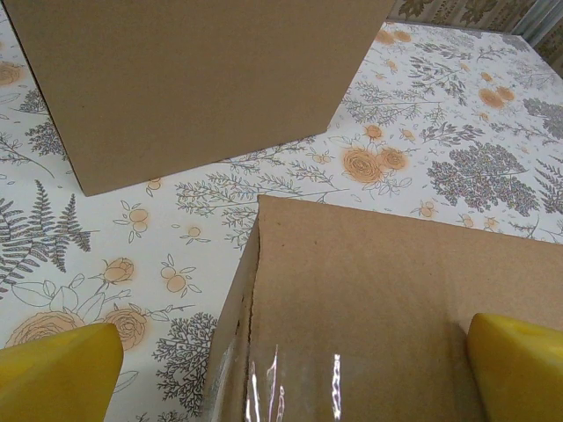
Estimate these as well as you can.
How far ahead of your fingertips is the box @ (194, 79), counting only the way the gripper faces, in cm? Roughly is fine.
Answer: Still 16 centimeters.
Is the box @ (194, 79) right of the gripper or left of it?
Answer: For the box @ (194, 79), it's left.
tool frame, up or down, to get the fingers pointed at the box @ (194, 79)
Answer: Shift up.
